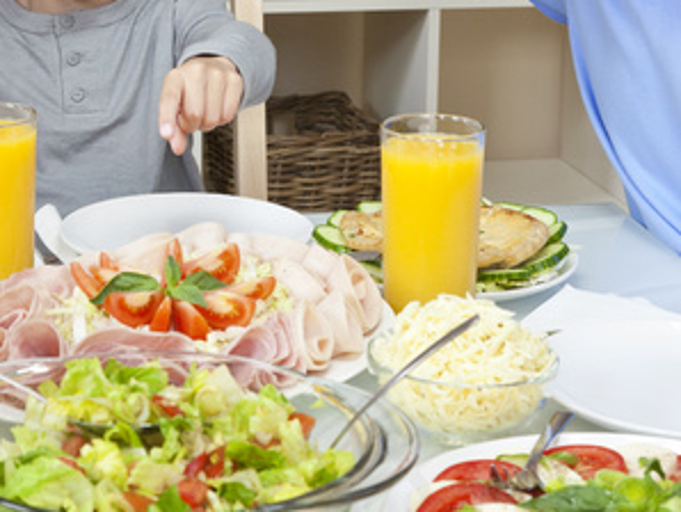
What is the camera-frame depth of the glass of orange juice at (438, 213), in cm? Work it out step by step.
Opposite edges: (427, 112), (427, 301)
Physical size across the view ~ 16.6 cm
Apparent size = 301 - 112 = 189 px
Focal length ~ 1440 px
Depth = focal length * physical size / apparent size = 1440 * 16.6 / 189 = 126.5 cm
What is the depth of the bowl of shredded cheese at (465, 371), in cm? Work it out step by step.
Opposite edges: (370, 367), (557, 367)
Physical size across the view ~ 13.0 cm
Apparent size = 557 - 370 = 187 px
Depth = focal length * physical size / apparent size = 1440 * 13.0 / 187 = 100.1 cm
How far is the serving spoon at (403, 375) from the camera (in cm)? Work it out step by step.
Opposite edges: (328, 448), (478, 314)
Physical size across the view ~ 13.7 cm
Apparent size = sqrt((478 - 328)**2 + (448 - 314)**2) = 201 px
Depth = focal length * physical size / apparent size = 1440 * 13.7 / 201 = 98.1 cm
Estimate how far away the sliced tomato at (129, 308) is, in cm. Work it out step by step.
Opposite edges: (101, 306), (157, 306)
Physical size across the view ~ 4.2 cm
Apparent size = 157 - 101 = 56 px
Depth = focal length * physical size / apparent size = 1440 * 4.2 / 56 = 108.0 cm
